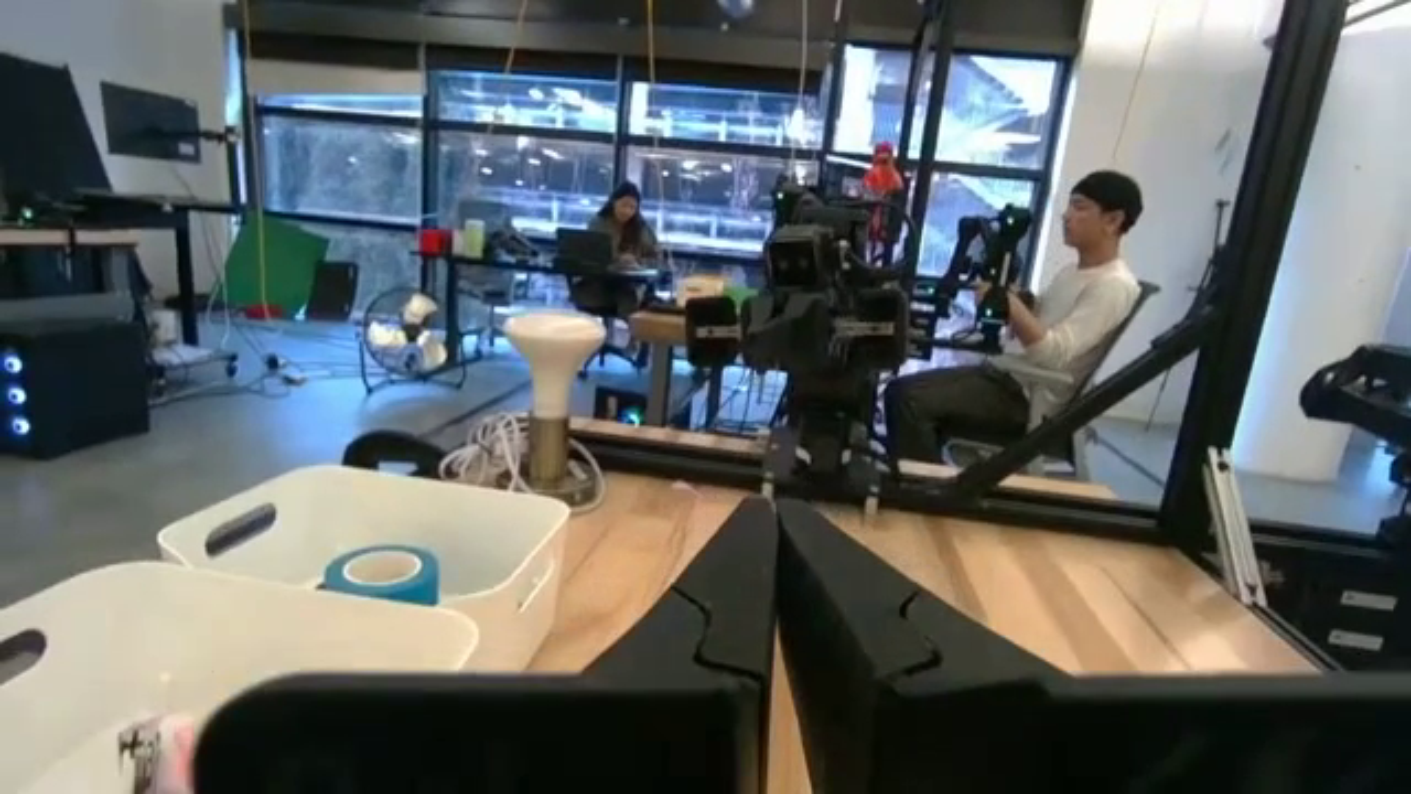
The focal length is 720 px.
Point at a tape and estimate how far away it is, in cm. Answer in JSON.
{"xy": [380, 572], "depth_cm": 42.0}
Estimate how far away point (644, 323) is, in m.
2.023
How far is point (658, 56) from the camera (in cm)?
449.0
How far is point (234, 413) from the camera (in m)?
3.427
